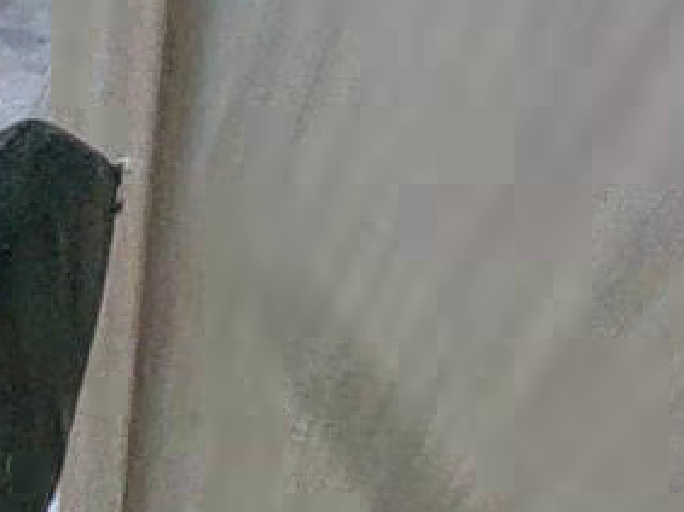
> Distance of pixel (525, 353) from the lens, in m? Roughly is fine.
0.15 m.
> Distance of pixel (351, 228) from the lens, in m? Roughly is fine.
0.15 m.
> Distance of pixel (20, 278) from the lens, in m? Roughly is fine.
0.07 m.
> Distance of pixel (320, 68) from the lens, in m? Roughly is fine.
0.13 m.
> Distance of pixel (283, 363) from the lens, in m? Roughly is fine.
0.18 m.
